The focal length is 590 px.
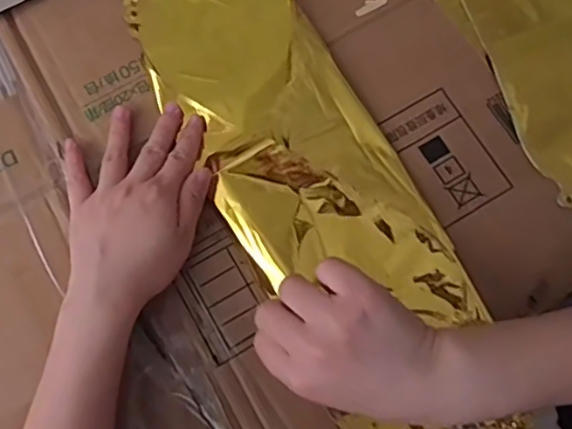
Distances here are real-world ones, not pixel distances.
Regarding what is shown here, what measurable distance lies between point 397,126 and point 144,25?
0.695ft

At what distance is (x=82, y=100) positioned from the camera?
0.44 m

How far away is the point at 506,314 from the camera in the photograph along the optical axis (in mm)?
421

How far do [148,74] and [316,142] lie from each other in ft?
0.45

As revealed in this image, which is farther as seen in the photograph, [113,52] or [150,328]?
[113,52]

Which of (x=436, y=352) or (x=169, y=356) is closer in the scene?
(x=436, y=352)

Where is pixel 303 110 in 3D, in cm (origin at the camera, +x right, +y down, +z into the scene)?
(1.3, -7.8, 43.6)

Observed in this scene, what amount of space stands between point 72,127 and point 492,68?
324mm

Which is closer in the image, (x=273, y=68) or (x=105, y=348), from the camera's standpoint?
(x=105, y=348)

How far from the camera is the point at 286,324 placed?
1.129ft

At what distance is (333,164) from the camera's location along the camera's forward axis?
0.43m

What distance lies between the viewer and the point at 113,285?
0.36 meters

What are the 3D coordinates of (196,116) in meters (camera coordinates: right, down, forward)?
(-0.066, -0.072, 0.426)

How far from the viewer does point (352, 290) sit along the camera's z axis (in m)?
0.33

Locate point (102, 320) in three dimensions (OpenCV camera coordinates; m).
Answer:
(-0.109, 0.062, 0.347)

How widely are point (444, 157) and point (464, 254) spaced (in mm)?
72

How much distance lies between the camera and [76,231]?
1.272 feet

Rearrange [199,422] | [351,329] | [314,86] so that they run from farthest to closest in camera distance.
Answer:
1. [314,86]
2. [199,422]
3. [351,329]

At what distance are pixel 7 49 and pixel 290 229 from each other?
0.26 meters

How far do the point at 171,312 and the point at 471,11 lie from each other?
32.7 centimetres

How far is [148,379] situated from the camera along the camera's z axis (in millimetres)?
399

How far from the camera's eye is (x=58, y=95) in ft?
1.43

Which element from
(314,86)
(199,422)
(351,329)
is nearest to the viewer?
(351,329)
